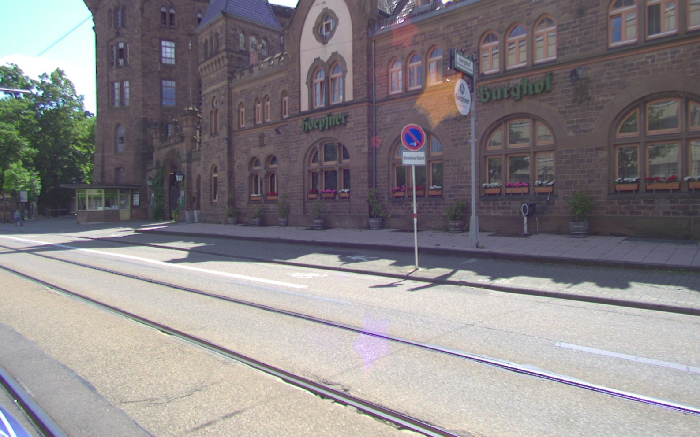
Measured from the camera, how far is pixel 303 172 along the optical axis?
20.8 meters

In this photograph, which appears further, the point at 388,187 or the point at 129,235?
the point at 129,235

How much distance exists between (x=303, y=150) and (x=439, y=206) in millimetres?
7446

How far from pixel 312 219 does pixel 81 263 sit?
10.1m

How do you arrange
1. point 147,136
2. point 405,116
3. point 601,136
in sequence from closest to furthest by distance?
point 601,136
point 405,116
point 147,136

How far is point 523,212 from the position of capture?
559 inches

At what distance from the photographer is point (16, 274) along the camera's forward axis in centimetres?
1008

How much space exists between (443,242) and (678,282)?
6.31m

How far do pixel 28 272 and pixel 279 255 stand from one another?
20.1 ft

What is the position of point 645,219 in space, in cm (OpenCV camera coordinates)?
(812, 3, 1199)

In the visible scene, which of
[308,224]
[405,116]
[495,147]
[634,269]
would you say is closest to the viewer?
[634,269]

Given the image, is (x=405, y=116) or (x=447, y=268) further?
(x=405, y=116)

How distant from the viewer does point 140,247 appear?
56.9ft

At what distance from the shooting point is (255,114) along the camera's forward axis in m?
24.1

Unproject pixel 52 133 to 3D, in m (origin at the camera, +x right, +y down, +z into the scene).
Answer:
(-42.25, -11.73, 62.60)

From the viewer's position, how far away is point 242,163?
2472 centimetres

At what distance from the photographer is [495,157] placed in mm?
15154

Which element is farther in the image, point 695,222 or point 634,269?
point 695,222

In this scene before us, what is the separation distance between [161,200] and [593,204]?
30.5m

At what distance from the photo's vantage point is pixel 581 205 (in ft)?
41.0

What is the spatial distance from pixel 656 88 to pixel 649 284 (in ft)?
22.5

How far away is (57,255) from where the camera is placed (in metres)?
14.1

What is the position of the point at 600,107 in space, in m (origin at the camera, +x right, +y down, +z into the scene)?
(7.31, -3.16, 12.65)
